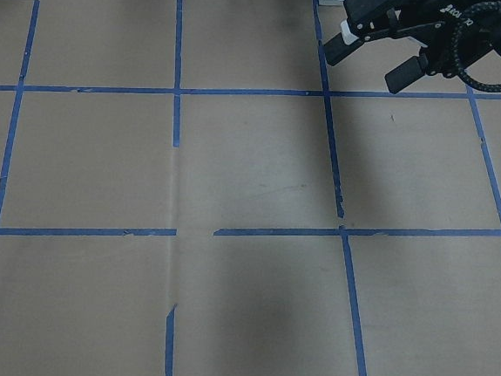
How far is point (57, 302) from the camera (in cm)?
79.8
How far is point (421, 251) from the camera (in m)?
0.86
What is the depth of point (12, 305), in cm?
79.4
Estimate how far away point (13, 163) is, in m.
0.90
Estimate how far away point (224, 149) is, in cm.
92.1
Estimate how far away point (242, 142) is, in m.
0.93
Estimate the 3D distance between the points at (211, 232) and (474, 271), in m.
0.37
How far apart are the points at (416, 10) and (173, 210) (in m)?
0.48
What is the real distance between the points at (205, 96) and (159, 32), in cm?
15.2
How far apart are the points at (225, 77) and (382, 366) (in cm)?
48.8
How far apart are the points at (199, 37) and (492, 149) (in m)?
0.50
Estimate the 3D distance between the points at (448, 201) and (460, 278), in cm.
11.7
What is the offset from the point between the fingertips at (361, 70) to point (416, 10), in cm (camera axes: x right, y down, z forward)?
2.7, -3.9, -7.8
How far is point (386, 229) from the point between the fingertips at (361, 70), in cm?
37.1
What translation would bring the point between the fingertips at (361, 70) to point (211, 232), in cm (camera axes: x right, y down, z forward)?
-14.6, 19.5, 28.6
